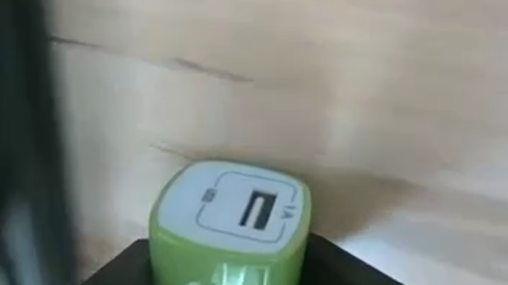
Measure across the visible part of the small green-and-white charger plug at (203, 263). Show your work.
Real size ≈ 2.9 cm
Opposite edges: (151, 253), (297, 281)
Size in pixels = √((297 − 151)² + (281 − 253)²) = 149 px
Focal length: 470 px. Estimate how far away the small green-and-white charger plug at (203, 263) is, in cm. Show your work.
Distance from the camera = focal length × real size / size in pixels = 470 × 2.9 / 149 = 9.1 cm
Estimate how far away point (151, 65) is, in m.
0.105
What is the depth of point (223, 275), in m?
0.086
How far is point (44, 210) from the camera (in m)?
0.128
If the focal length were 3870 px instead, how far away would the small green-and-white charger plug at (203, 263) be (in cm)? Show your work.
Distance from the camera = focal length × real size / size in pixels = 3870 × 2.9 / 149 = 75.3 cm
